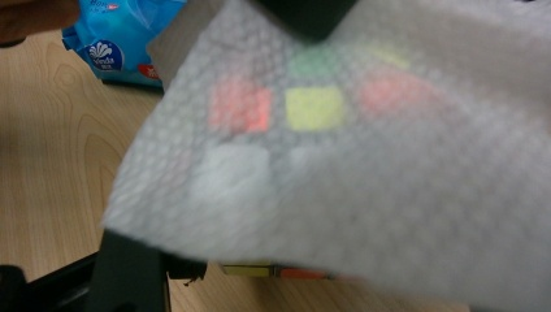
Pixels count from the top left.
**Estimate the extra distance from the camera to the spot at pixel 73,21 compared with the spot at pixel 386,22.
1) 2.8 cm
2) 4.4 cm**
2) 4.4 cm

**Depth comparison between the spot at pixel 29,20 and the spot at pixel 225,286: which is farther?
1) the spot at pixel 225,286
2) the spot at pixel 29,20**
1) the spot at pixel 225,286

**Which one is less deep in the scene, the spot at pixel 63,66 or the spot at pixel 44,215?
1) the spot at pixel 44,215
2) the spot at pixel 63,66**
1) the spot at pixel 44,215

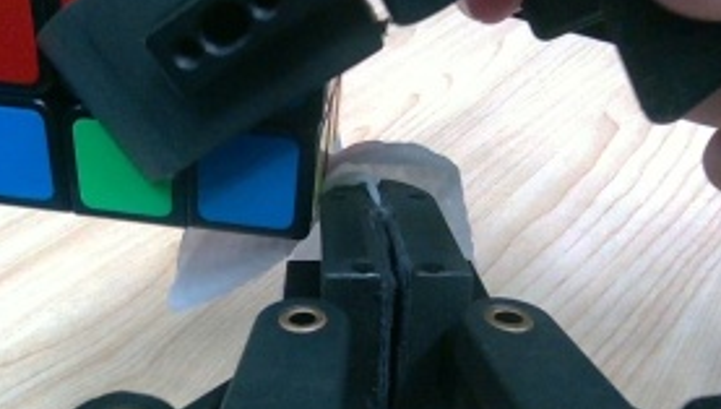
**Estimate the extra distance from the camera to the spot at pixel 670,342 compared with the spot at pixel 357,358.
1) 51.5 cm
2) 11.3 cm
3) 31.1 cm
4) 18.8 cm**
2) 11.3 cm

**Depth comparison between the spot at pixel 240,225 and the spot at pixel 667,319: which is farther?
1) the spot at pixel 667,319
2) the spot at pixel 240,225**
1) the spot at pixel 667,319

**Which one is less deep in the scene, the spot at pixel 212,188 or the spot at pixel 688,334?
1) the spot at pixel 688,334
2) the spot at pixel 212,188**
2) the spot at pixel 212,188

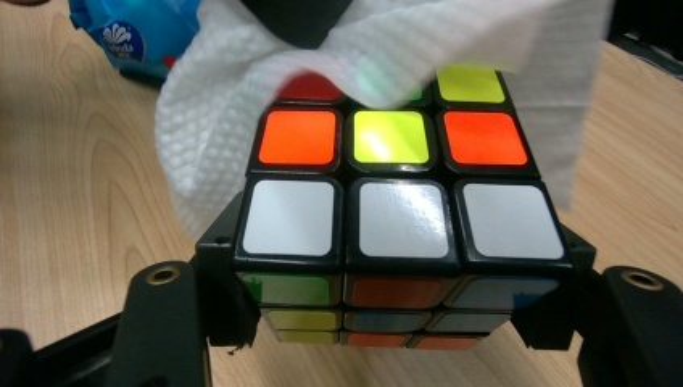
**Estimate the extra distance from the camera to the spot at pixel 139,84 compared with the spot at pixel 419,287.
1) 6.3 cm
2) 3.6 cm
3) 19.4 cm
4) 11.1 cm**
3) 19.4 cm

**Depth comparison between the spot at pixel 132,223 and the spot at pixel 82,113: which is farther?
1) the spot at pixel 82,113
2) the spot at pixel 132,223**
1) the spot at pixel 82,113

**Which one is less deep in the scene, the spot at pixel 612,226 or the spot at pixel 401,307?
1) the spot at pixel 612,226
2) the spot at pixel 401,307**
2) the spot at pixel 401,307

